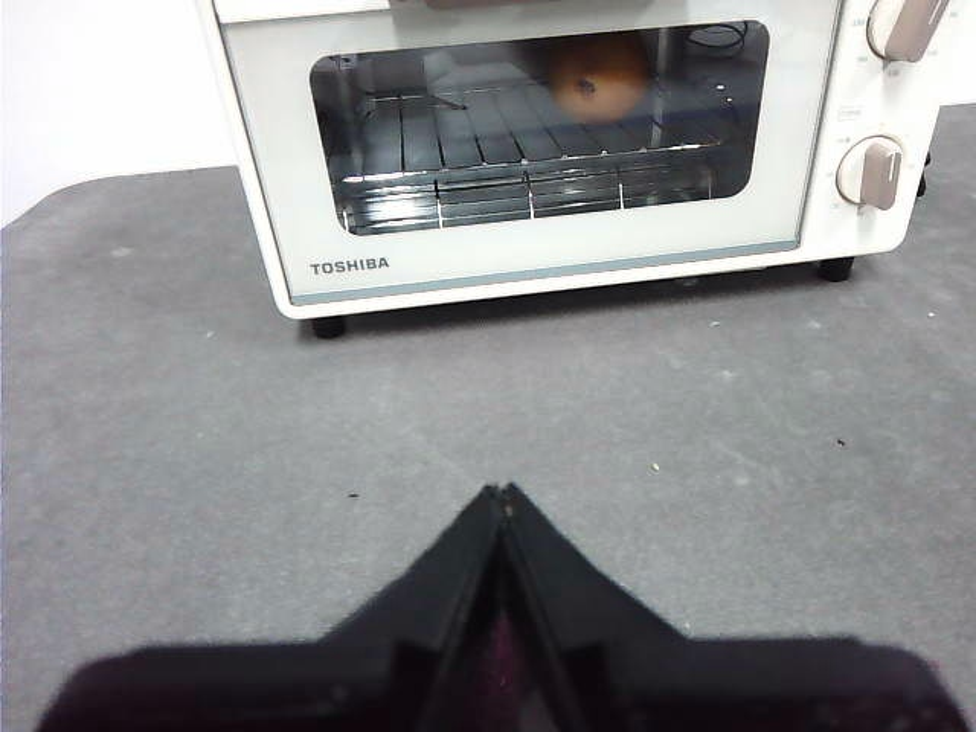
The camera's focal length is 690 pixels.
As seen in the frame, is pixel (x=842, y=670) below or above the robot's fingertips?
below
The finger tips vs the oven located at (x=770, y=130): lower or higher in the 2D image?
lower
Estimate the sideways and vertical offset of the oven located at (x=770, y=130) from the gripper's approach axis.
right by 14.2 cm; up by 5.9 cm
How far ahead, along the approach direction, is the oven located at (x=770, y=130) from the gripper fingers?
28.3 cm
